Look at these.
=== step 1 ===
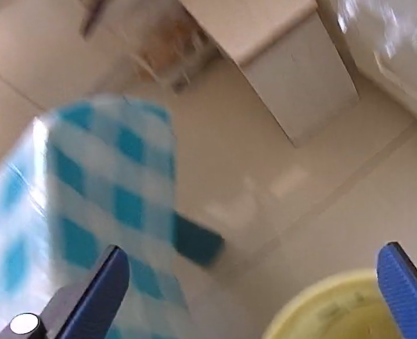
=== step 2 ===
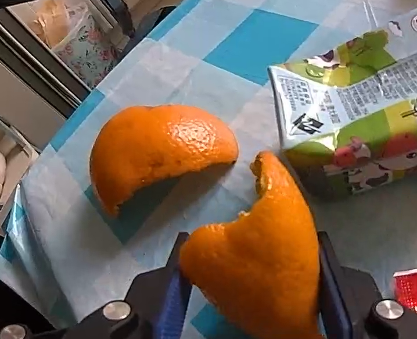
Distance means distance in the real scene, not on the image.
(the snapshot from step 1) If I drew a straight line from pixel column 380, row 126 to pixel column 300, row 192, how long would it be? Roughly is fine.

Going straight from pixel column 380, row 126 to pixel column 300, row 192 covers 21 centimeters.

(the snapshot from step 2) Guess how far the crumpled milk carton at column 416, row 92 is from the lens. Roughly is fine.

The z-distance from the camera to the crumpled milk carton at column 416, row 92 is 11 centimeters.

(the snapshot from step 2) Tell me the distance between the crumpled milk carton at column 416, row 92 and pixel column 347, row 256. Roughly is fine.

Pixel column 347, row 256 lies at a distance from the crumpled milk carton at column 416, row 92 of about 7 centimeters.

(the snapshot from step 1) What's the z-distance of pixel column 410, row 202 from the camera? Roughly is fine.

From where the picture was taken, pixel column 410, row 202 is about 54 centimeters away.

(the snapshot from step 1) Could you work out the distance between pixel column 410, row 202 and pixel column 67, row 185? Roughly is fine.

The distance separating pixel column 410, row 202 and pixel column 67, row 185 is roughly 53 centimeters.

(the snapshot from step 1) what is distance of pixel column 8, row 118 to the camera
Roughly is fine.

Pixel column 8, row 118 appears at a camera distance of 113 centimeters.

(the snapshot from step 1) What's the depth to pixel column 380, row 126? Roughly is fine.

The z-distance from the camera to pixel column 380, row 126 is 63 centimeters.

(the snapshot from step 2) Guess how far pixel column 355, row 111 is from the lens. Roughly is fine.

Pixel column 355, row 111 sits 12 centimeters from the camera.

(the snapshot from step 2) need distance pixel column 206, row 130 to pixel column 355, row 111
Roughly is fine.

Pixel column 206, row 130 and pixel column 355, row 111 sit about 7 centimeters from each other.

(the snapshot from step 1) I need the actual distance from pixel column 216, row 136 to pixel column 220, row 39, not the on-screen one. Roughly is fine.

The vector from pixel column 216, row 136 to pixel column 220, row 39 has a length of 31 centimeters.

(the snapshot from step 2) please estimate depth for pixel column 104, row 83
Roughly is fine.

The picture puts pixel column 104, row 83 at a depth of 27 centimeters.

